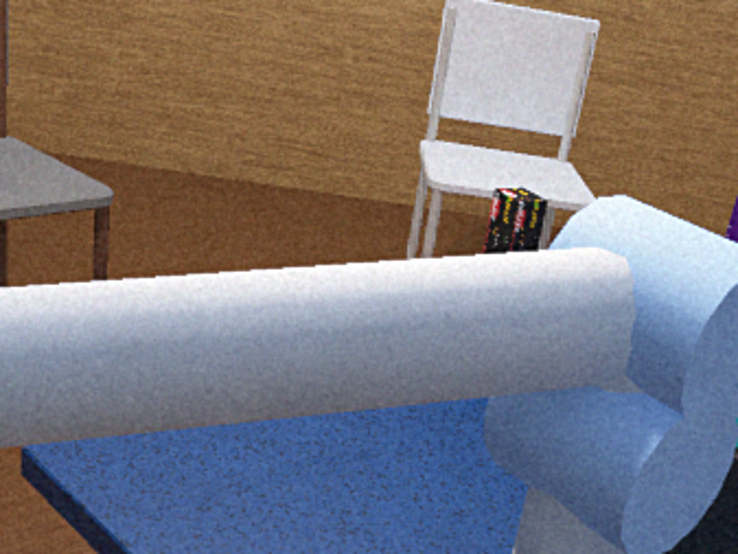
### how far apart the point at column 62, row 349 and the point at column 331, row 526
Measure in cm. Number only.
38.5

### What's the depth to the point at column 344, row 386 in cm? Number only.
54.7

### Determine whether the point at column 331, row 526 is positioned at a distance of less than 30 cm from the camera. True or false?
False

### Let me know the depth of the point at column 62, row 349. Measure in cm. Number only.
51.6

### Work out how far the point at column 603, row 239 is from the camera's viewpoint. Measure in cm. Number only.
59.8

